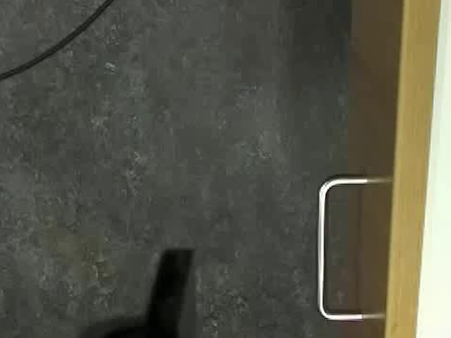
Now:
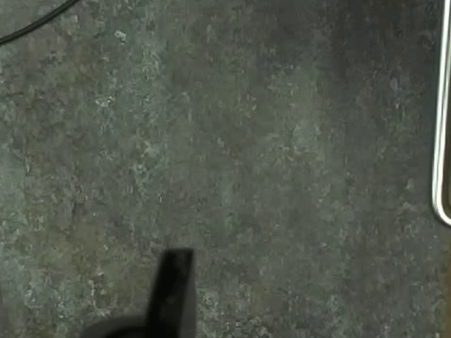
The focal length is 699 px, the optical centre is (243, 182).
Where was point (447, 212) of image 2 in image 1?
[325, 309]
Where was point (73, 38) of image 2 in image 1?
[70, 69]
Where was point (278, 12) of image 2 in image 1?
[242, 43]
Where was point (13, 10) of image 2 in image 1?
[18, 48]
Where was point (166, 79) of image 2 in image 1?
[150, 101]
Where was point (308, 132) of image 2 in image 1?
[271, 140]
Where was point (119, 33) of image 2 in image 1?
[109, 64]
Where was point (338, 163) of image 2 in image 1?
[297, 164]
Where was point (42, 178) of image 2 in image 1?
[49, 185]
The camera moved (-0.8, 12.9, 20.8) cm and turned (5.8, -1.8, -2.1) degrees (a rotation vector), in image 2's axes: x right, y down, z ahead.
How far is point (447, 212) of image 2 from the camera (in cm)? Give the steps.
In image 1: (325, 309)
Lens distortion: small
Without the rotation = (325, 309) rotated by (-5.8, 1.8, 2.1) degrees = (343, 388)
Parallax in y = 388 - 212 = 176 px
Pixels from centre = 388 - 182 = 206 px
Depth = (focal length * move down - pixels from centre * move ahead) / parallax = (699 * 12.9 - 206 * 20.8) / 176 = (9017.1 - 4284.8) / 176 = 4732.3 / 176 = 26.9 cm
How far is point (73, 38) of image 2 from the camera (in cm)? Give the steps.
In image 1: (70, 69)
Lens distortion: small
Without the rotation = (70, 69) rotated by (-5.8, 1.8, 2.1) degrees = (98, 135)
Parallax in y = 135 - 38 = 97 px
Pixels from centre = 135 - 182 = -47 px
Depth = (focal length * move down - pixels from centre * move ahead) / parallax = (699 * 12.9 - (-47) * 20.8) / 97 = (9017.1 - (-977.6)) / 97 = 9994.7 / 97 = 103.0 cm
